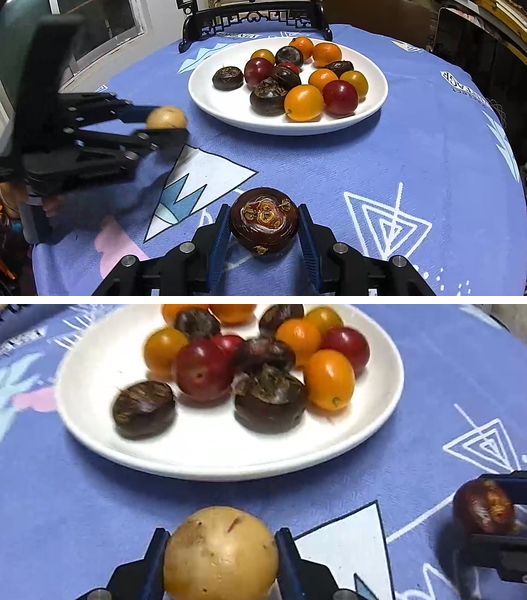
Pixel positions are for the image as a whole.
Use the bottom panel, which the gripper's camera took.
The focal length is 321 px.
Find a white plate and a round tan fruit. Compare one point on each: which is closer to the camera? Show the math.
White plate: pixel (215, 449), depth ≈ 18.7 cm
Round tan fruit: pixel (220, 565), depth ≈ 9.5 cm
Compare the depths: 9.5 < 18.7
Closer: round tan fruit
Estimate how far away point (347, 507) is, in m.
0.16
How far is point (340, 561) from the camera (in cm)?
14.4
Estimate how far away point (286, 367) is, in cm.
19.0
